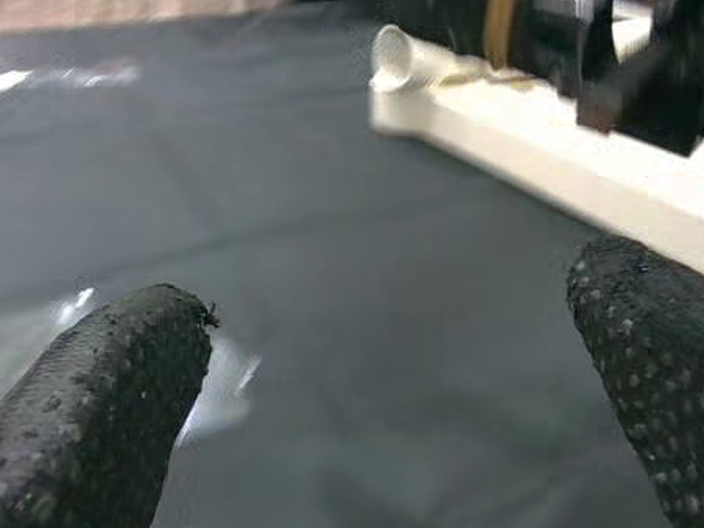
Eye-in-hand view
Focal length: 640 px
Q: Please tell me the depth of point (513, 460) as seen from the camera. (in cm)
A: 23.7
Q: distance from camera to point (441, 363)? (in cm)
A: 28.1
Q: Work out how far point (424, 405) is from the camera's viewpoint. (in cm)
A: 25.8
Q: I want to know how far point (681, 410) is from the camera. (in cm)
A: 7.4
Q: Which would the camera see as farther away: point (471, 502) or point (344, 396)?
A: point (344, 396)
